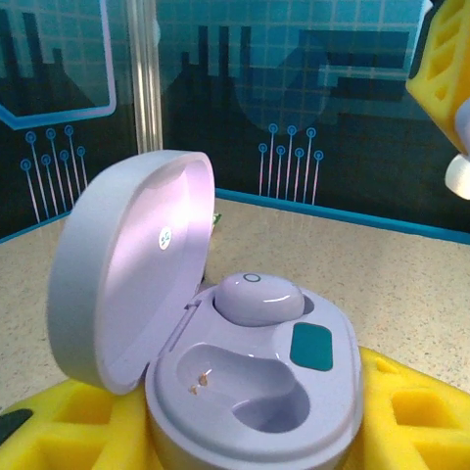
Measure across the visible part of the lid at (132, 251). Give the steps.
Real size ≈ 4.0 cm
Edge pixels: (96, 385), (160, 150)
Size in the image = sqrt((160 - 96)^2 + (385 - 150)^2) = 244 px
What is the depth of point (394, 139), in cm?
64.1
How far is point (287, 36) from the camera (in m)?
0.646
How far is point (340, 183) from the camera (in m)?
0.706
